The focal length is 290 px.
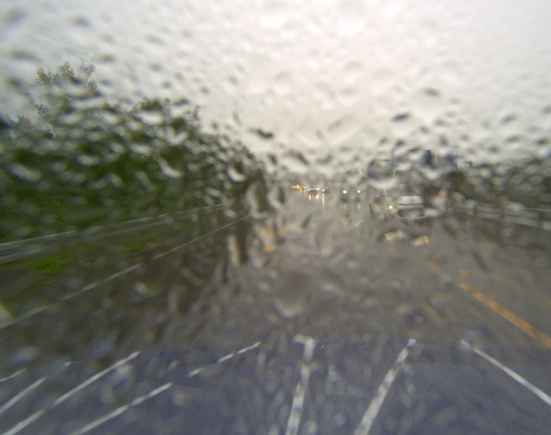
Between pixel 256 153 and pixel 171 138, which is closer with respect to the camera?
pixel 171 138

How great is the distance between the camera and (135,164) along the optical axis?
16.0 metres

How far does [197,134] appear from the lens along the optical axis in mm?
20032

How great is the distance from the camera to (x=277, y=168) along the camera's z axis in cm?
7477

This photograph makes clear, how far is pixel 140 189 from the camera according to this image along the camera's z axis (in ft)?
51.2

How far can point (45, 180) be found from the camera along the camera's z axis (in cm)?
1119

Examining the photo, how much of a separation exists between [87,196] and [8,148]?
2.57 m

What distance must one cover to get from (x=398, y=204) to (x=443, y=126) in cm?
6311

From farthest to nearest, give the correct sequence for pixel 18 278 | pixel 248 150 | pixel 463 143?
1. pixel 463 143
2. pixel 248 150
3. pixel 18 278

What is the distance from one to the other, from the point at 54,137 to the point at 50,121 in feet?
4.61

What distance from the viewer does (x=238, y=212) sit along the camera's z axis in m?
20.2

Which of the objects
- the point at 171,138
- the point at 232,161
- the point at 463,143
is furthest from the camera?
the point at 463,143

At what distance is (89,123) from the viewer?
12.6 metres

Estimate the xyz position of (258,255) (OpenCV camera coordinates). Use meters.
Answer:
(-0.35, 0.93, 7.56)

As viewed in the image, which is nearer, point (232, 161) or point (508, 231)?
point (508, 231)

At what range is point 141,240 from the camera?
9289mm

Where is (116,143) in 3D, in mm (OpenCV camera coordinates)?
(-6929, -3359, 13989)

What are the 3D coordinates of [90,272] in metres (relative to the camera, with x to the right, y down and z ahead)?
(-3.89, 1.14, 7.08)

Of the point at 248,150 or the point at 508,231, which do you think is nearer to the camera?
the point at 508,231

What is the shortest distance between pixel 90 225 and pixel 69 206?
93 cm

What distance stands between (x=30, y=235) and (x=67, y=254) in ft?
13.3

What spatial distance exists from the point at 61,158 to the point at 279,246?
8.62 meters

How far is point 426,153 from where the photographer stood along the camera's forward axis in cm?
6247
